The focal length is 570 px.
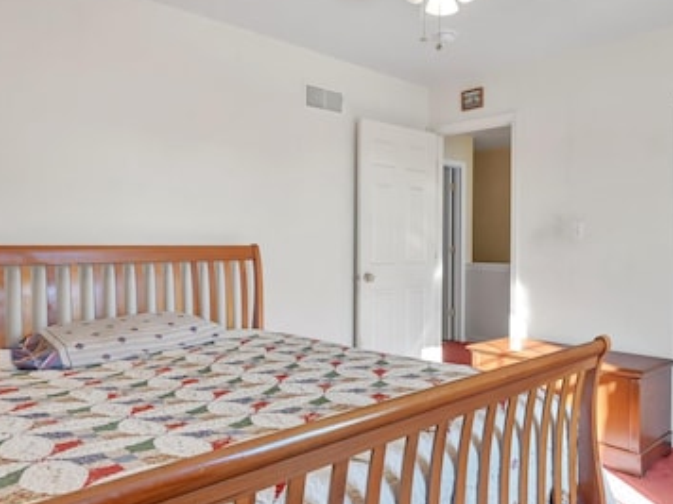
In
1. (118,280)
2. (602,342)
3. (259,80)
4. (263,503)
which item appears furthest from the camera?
(259,80)

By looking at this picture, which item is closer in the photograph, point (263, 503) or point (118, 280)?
point (263, 503)

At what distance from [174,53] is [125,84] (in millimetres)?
332

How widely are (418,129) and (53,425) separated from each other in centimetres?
346

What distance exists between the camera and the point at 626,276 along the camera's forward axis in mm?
3254

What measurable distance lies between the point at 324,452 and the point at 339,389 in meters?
0.83

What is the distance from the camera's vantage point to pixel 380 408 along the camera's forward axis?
1.11 meters

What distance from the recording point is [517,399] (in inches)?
58.2

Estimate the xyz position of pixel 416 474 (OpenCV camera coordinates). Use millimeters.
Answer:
(195, 522, 1331)

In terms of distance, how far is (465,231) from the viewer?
6.20 m

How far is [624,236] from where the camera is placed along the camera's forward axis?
3.26m

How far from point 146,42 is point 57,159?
30.6 inches

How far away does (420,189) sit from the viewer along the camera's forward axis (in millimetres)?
4339

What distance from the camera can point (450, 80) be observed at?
14.3 feet

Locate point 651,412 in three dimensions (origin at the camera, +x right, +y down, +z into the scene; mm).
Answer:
(1686, 865, 2815)

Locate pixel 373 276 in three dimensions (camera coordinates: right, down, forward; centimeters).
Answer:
(29, 17, 406)

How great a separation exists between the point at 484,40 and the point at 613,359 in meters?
2.10

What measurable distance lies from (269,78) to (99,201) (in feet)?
4.15

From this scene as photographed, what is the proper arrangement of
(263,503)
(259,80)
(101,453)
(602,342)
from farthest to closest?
(259,80), (602,342), (101,453), (263,503)

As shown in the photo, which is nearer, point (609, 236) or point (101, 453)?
point (101, 453)

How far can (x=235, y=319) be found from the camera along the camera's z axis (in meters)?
3.41

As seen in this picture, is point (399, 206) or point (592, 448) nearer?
point (592, 448)

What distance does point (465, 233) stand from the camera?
20.4 ft
